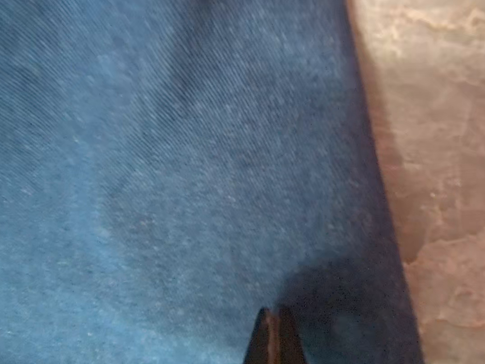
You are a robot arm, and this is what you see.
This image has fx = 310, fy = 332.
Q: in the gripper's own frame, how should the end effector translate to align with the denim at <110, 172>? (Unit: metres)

0.048 to the left / 0.039 up

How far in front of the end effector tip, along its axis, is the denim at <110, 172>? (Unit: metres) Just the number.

0.022

